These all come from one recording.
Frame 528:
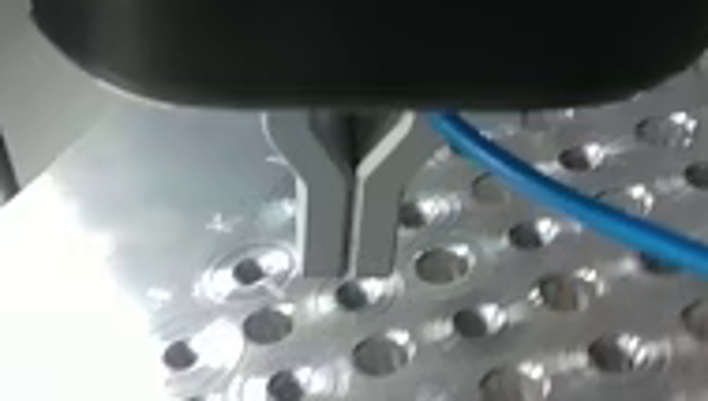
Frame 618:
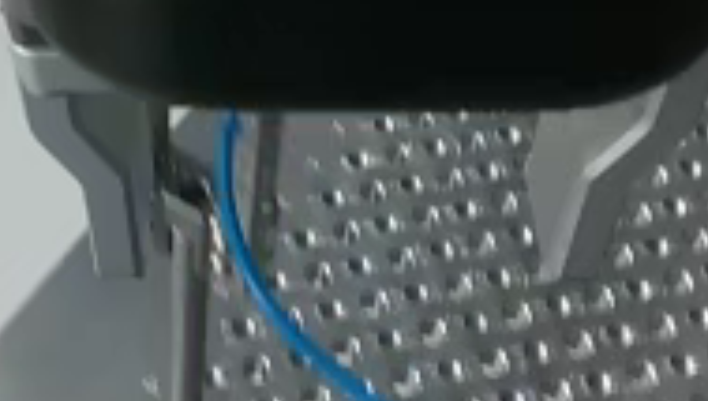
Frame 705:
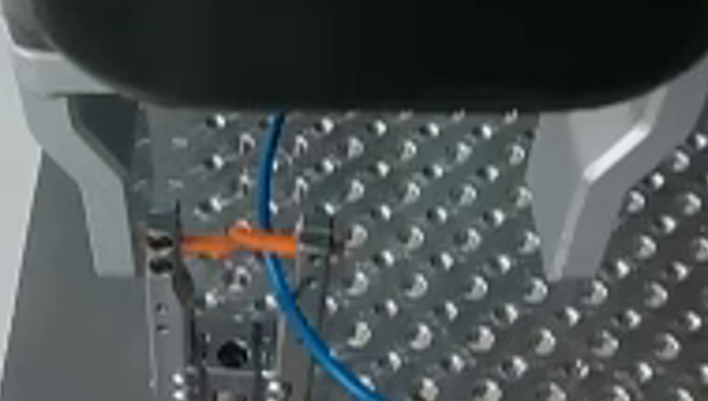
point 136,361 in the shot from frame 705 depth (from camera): 35.8 cm
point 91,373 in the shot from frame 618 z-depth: 32.9 cm
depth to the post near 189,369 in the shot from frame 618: 26.2 cm
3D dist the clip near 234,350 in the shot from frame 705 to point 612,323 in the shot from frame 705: 19.2 cm
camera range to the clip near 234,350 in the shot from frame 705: 22.6 cm
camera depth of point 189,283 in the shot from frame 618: 23.7 cm
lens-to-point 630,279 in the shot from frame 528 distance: 16.4 cm
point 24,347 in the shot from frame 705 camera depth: 35.6 cm
